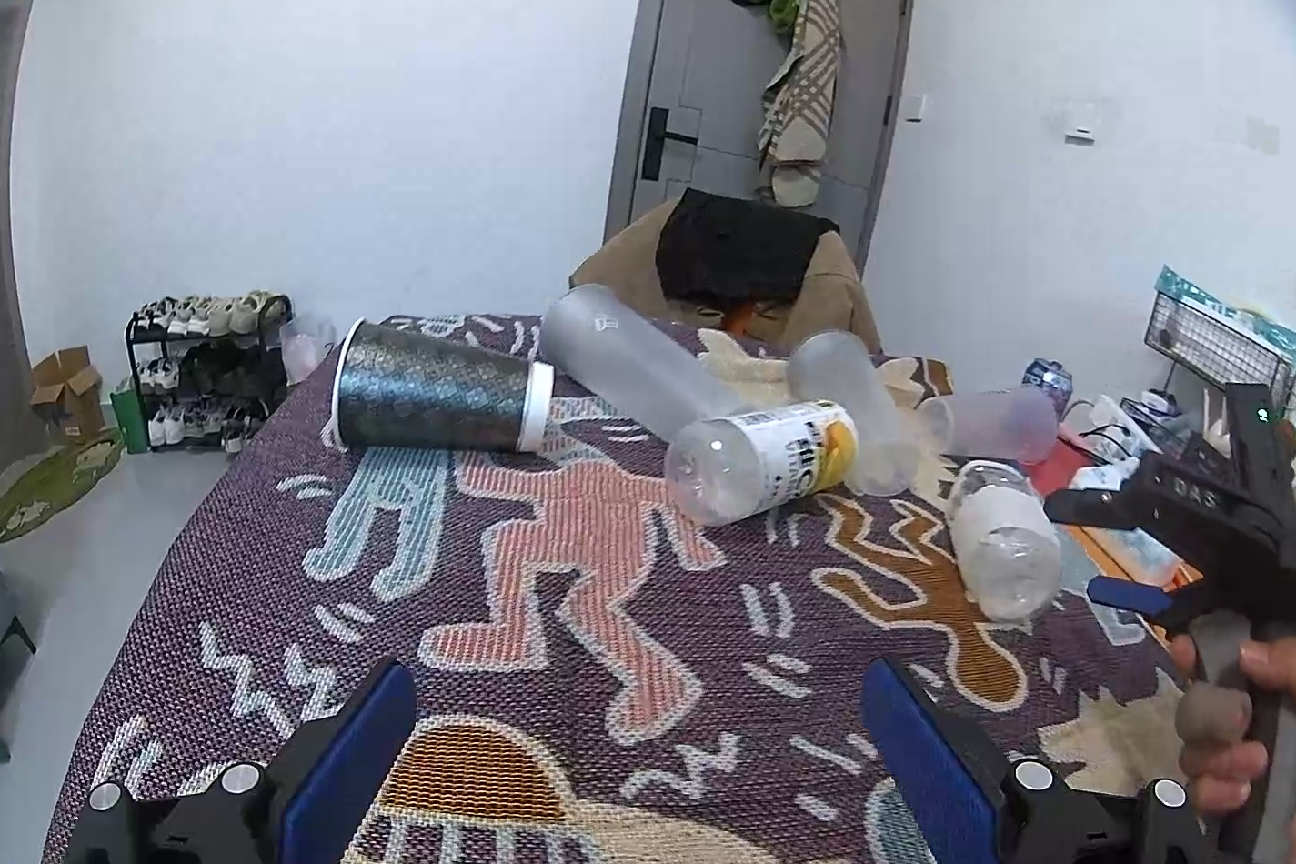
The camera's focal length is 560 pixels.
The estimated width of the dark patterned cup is 7 cm.
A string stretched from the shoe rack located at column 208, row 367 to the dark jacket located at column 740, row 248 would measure 169 cm.
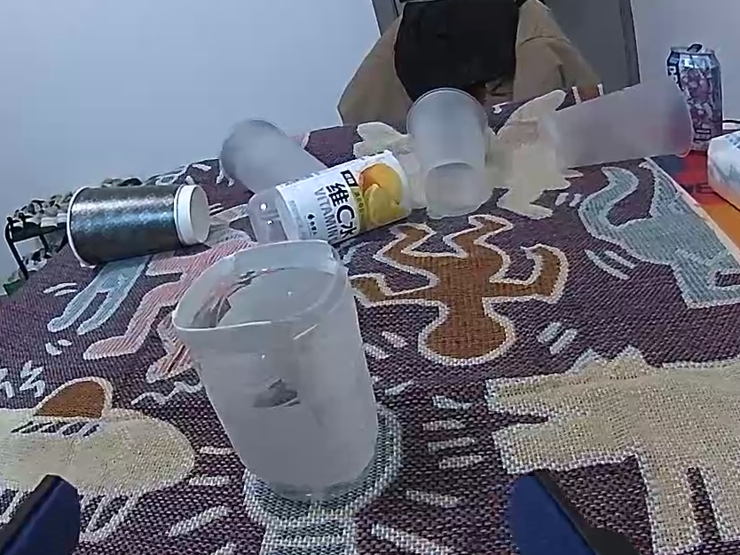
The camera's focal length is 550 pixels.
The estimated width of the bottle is 6 cm.
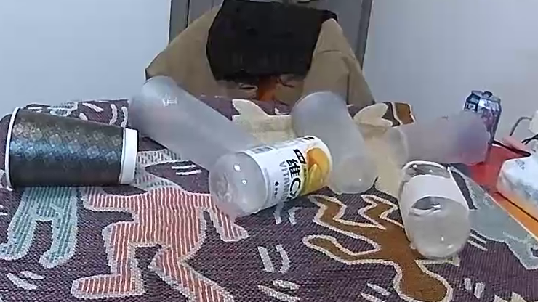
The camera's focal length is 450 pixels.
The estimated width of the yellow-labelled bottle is 6 cm.
